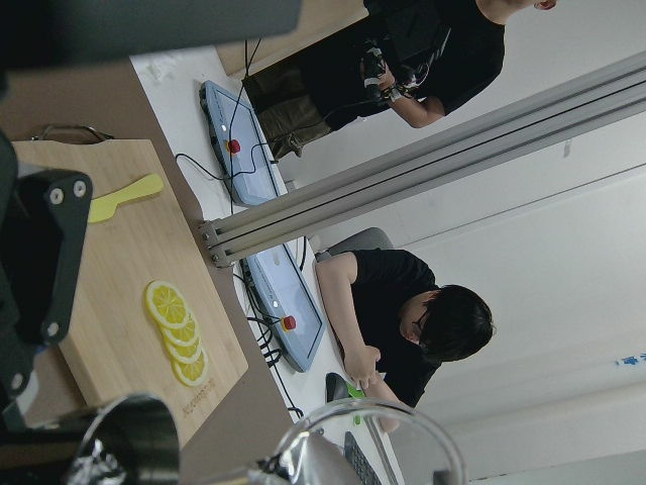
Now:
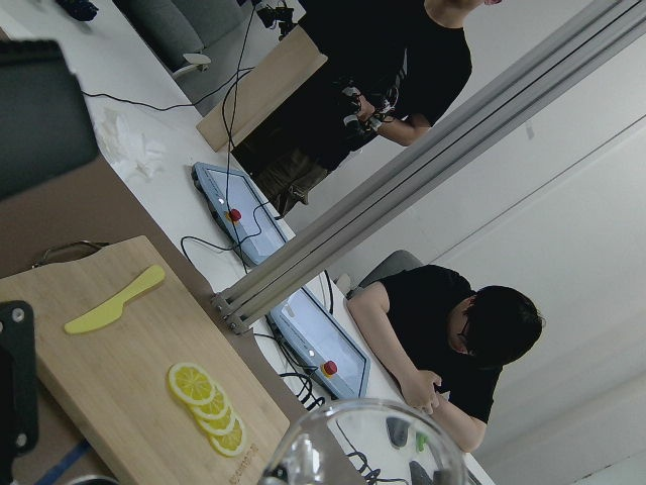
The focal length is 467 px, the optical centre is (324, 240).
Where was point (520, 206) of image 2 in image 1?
[498, 218]
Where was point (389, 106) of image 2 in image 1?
[414, 83]
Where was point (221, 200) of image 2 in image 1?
[224, 127]
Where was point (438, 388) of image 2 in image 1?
[377, 366]
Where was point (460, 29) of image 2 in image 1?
[502, 27]
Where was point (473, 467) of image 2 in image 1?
[389, 446]
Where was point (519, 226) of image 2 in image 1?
[491, 237]
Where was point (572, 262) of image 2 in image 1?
[528, 283]
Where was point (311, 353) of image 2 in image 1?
[275, 304]
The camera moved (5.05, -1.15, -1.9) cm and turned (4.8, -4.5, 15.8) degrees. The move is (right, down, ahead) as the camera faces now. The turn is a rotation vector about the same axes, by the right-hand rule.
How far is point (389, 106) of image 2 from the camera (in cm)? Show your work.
In image 1: (414, 83)
Lens distortion: small
Corrected for the turn = (414, 83) rotated by (-4.8, 4.5, -15.8) degrees = (409, 100)
Parallax in x = 409 - 389 = 20 px
Pixels from centre = 409 - 324 = 85 px
Depth = (focal length * move right - pixels from centre * move ahead) / parallax = (467 * 5.05 - 85 * (-1.9)) / 20 = (2358.35 - (-161.5)) / 20 = 2519.85 / 20 = 126.0 cm
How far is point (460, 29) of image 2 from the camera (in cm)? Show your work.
In image 1: (502, 27)
Lens distortion: small
Corrected for the turn = (502, 27) rotated by (-4.8, 4.5, -15.8) degrees = (477, 23)
Parallax in x = 477 - 460 = 17 px
Pixels from centre = 477 - 324 = 153 px
Depth = (focal length * move right - pixels from centre * move ahead) / parallax = (467 * 5.05 - 153 * (-1.9)) / 17 = (2358.35 - (-290.7)) / 17 = 2649.05 / 17 = 155.8 cm
